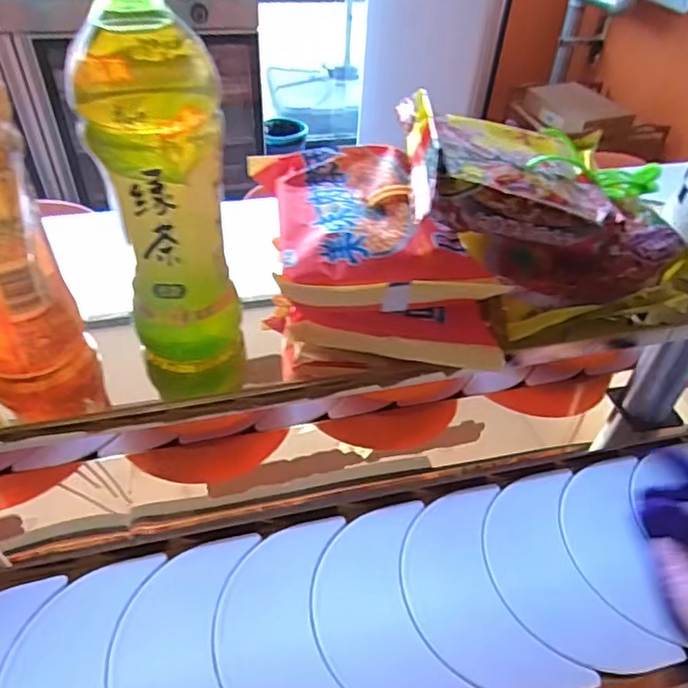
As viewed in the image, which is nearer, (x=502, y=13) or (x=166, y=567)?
(x=166, y=567)

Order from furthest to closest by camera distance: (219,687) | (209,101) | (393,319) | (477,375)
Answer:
(477,375)
(219,687)
(393,319)
(209,101)

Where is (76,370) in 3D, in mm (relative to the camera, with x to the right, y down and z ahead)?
(-168, 17, 361)

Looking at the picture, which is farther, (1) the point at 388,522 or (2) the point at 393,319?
(1) the point at 388,522

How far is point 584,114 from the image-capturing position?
2145 millimetres

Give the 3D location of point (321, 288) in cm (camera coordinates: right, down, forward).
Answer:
(-1.3, -3.1, 31.4)

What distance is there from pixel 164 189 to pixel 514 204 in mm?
191

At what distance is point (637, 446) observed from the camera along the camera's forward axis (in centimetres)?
60.0

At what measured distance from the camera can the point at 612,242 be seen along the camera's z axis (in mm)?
349

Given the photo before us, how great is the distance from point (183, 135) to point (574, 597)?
1.483 ft

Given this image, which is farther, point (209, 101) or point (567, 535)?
point (567, 535)

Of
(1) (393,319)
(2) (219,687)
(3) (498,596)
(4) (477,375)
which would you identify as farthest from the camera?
(4) (477,375)

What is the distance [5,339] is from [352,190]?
221mm

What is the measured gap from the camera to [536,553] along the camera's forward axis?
0.498 metres

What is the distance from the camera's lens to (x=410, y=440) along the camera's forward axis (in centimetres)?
65.9

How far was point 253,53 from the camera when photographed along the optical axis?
2.020m

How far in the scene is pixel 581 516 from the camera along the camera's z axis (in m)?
0.523

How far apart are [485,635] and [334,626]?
0.118 meters

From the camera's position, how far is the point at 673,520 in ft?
1.616

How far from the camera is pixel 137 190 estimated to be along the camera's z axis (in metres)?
0.275

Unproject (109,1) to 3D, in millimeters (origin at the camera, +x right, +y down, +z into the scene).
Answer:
(-99, -144, 242)

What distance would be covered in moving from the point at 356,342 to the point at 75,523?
1.294 feet

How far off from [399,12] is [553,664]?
7.932 ft
